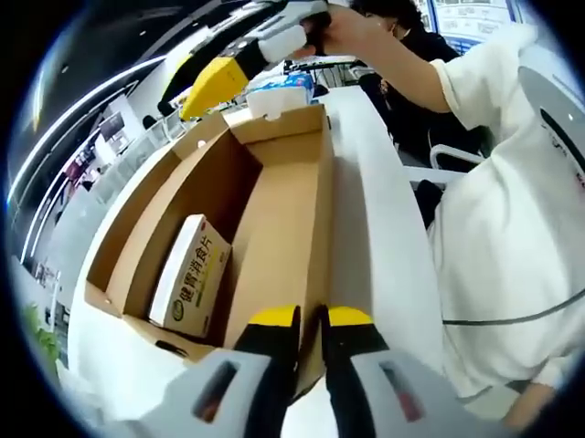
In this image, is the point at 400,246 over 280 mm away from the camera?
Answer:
no
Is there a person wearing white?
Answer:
Yes, on the right.
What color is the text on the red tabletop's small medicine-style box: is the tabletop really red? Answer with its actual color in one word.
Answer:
White
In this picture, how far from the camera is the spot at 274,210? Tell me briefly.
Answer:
It's 251 mm away.
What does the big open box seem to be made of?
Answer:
It seems to be made of brown cardboard.
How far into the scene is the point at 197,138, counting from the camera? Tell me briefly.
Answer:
Looks like 284 mm.
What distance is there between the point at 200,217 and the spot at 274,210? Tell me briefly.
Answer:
Straight line: 100 mm.
